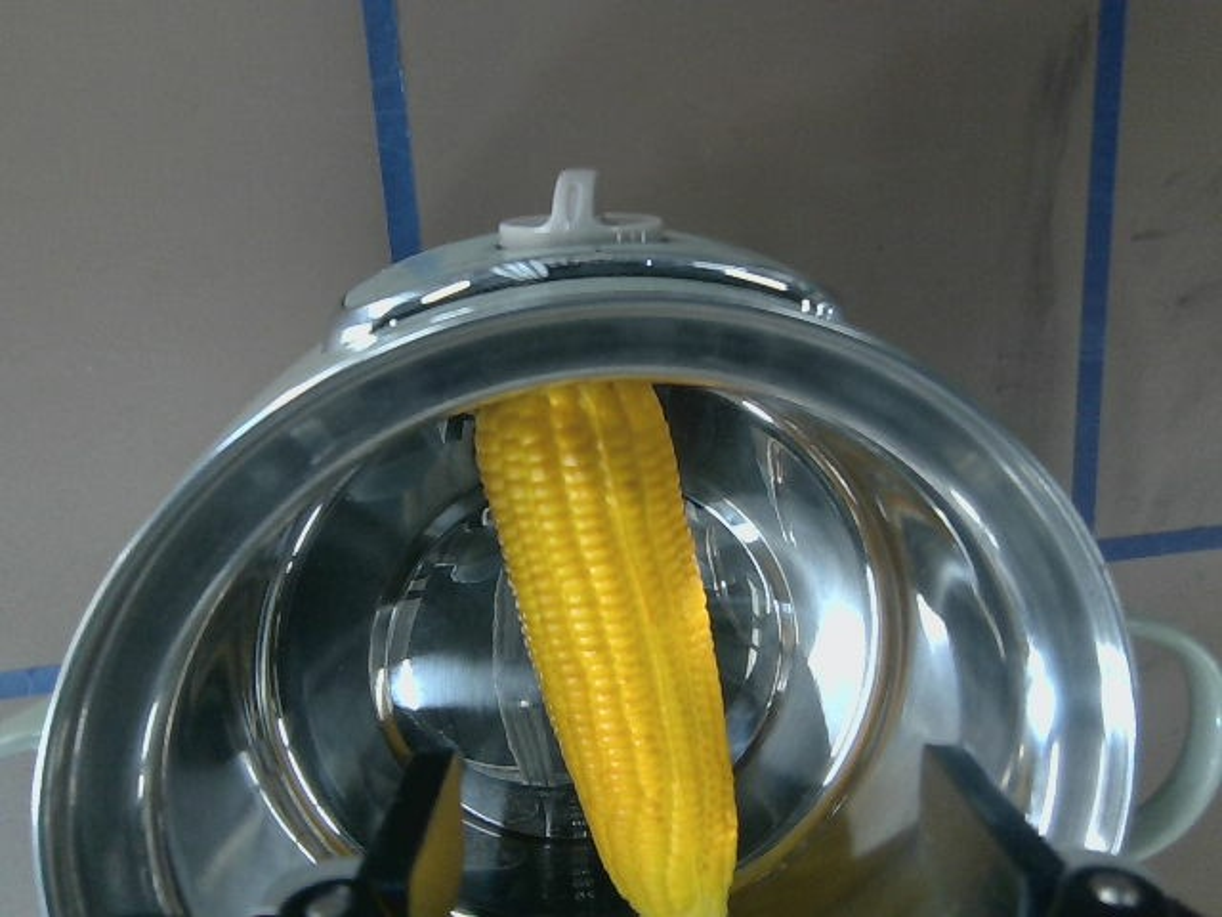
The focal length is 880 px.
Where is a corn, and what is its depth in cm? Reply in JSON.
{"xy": [579, 472], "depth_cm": 21.1}
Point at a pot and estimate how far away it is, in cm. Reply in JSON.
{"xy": [312, 610], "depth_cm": 24.9}
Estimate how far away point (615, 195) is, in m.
0.291
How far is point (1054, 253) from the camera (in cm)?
31.5
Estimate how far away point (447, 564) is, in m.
0.274
